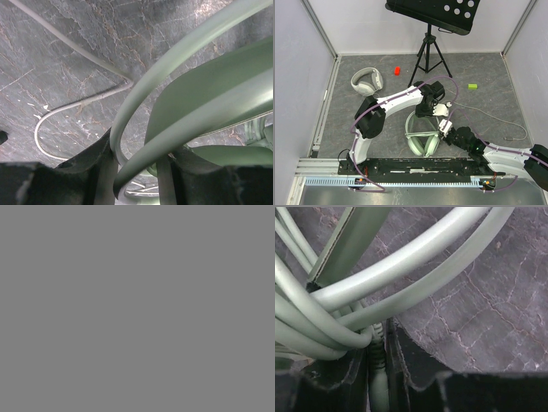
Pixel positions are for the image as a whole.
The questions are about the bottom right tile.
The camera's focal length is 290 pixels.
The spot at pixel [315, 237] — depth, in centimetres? 17 cm
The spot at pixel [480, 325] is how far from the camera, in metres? 0.19 m
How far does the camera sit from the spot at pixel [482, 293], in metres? 0.19 m
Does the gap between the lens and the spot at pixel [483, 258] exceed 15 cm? Yes
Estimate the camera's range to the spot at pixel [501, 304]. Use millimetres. 193 mm
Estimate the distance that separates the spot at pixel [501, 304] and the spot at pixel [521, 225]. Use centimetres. 6 cm
